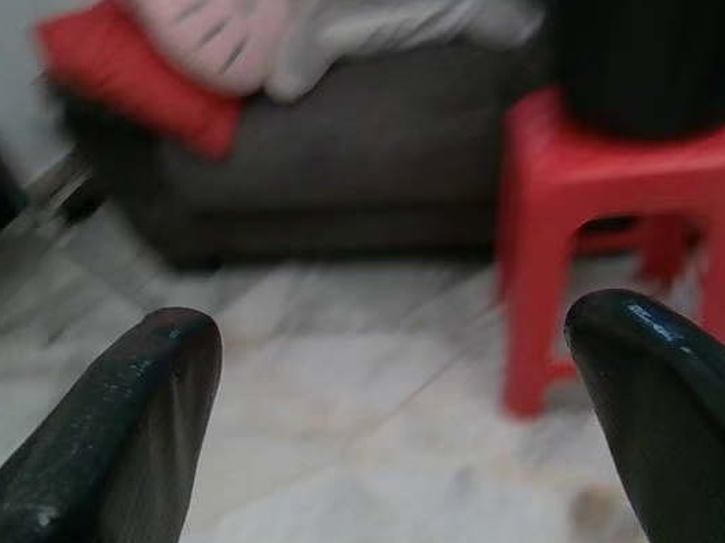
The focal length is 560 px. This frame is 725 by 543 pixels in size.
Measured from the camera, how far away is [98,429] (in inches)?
2.39

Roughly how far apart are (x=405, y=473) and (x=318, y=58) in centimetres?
74.3

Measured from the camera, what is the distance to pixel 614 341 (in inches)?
3.33

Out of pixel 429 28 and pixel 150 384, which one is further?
pixel 429 28

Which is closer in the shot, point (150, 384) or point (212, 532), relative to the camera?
point (150, 384)

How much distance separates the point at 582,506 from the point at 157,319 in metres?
0.884

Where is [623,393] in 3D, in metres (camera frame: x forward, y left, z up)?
(0.084, -0.039, -0.019)

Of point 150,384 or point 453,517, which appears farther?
point 453,517

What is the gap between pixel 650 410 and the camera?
0.251ft

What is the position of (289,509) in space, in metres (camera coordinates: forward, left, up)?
(0.879, 0.116, -0.381)

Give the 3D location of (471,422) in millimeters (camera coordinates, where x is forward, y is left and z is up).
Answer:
(941, -185, -258)

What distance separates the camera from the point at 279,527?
2.821 feet

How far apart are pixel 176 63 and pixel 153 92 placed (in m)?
0.065

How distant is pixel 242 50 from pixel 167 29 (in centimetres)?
12.5

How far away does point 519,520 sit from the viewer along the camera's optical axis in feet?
2.678

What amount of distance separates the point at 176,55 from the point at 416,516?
0.856 metres

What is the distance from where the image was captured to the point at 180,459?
0.080m

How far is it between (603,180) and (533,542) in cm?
51.9

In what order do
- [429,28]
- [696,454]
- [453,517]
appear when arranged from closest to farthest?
[696,454] < [453,517] < [429,28]

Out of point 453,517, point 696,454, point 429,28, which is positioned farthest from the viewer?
point 429,28

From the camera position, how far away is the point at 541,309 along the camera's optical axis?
31.59 inches

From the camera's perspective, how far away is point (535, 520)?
813 mm

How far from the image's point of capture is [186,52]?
0.955 metres
